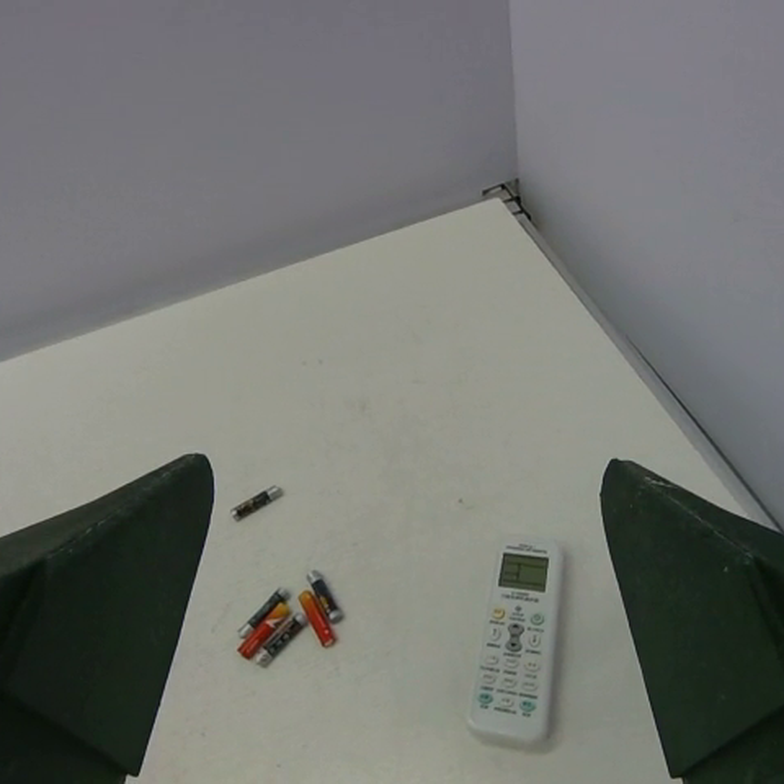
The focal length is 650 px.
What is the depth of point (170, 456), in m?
0.574
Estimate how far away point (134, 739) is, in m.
0.109
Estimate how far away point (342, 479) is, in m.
0.527
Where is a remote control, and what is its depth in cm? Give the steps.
Position in the image: (515, 662)
Edge pixels: (507, 744), (524, 537)
Size in the image = sqrt((524 - 507)^2 + (744 - 537)^2) = 208 px
True size ≈ 12.9 cm
Depth = focal length * true size / size in the image = 650 * 12.9 / 208 = 40.3 cm
